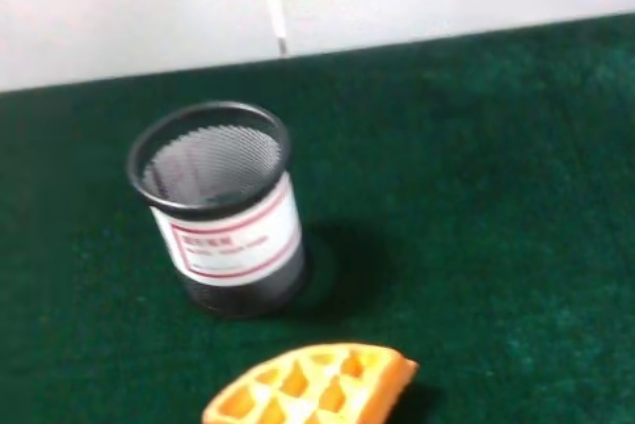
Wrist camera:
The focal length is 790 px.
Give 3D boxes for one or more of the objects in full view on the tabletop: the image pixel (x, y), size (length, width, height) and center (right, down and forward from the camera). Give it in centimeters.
black mesh pen holder: [214, 179], [8.6, 8.6, 9.8], [-5.3, 0.3, 48.2] cm

